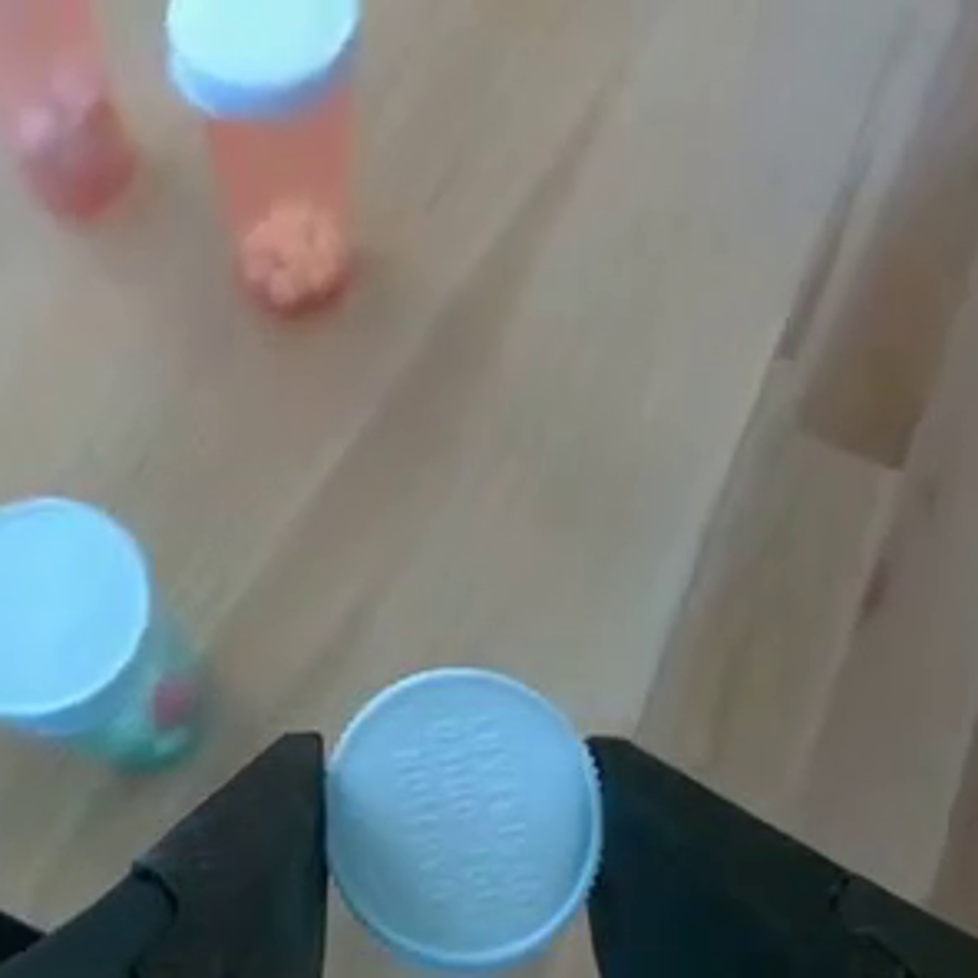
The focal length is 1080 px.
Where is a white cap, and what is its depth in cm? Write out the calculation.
Pixel: (467, 788)
Edges: (464, 672), (464, 973)
Span in pixels = 973 − 672 = 301 px
Physical span ≈ 2.6 cm
Distance from the camera = focal length × physical span ÷ span in pixels = 1080 × 2.6 ÷ 301 = 9.3 cm
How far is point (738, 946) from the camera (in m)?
0.07
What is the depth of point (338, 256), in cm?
19.4
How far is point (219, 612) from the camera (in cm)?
18.4
